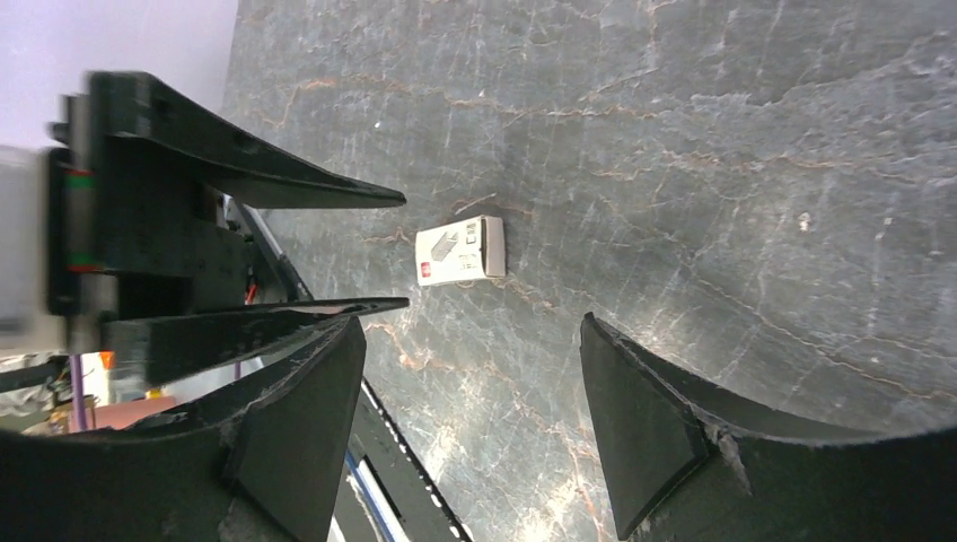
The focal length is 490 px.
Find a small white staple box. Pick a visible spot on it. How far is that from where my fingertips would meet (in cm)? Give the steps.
Where the fingertips would meet: at (470, 327), depth ~ 15.0 cm
Small white staple box: at (459, 248), depth ~ 25.0 cm
Forward = object depth - fingertip depth = 25.0 - 15.0 = 10.0 cm
Right of the fingertips ~ -0.7 cm
Down from the fingertips ~ -2.9 cm
Straight-line distance = sqrt(forward**2 + right**2 + down**2) = sqrt(10.0**2 + (-0.7)**2 + (-2.9)**2) = 10.4 cm
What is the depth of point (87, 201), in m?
0.141
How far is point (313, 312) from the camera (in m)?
0.198
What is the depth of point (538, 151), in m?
0.233
